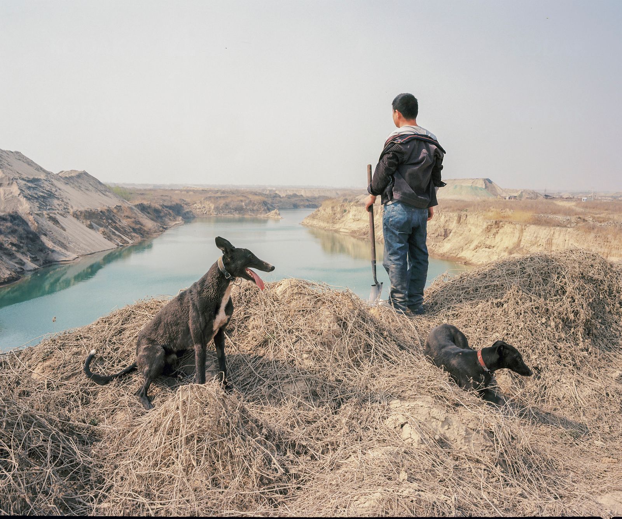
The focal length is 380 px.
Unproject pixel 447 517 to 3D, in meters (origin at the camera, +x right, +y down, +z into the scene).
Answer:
(0.73, 1.38, 2.05)

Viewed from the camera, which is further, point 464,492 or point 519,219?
point 519,219

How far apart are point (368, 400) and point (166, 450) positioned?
1.64m

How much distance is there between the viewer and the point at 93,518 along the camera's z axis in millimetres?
2207

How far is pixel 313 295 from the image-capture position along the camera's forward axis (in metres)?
4.55

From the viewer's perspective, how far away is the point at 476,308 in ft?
17.0

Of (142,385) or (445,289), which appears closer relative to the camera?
(142,385)

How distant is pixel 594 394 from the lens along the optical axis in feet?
13.6

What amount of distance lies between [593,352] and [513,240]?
60.6 feet

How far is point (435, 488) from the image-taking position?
7.41 ft

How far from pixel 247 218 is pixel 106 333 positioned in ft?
201

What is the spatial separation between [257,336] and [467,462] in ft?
7.57

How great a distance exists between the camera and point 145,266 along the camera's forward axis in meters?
23.9

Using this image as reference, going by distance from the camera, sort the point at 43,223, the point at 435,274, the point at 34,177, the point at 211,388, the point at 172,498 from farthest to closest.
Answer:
the point at 34,177 → the point at 43,223 → the point at 435,274 → the point at 211,388 → the point at 172,498

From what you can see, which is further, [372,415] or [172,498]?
[372,415]

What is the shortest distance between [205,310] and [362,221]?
37.4 meters

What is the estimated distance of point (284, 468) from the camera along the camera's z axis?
102 inches

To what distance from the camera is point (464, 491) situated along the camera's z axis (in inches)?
90.9

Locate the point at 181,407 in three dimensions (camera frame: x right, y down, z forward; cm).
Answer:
(-89, 102, 261)

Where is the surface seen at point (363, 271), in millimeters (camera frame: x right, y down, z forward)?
(3126, 715, 22625)

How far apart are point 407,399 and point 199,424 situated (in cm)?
173

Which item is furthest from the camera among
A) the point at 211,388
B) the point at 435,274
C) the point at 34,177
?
the point at 34,177

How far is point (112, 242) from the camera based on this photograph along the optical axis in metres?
31.6
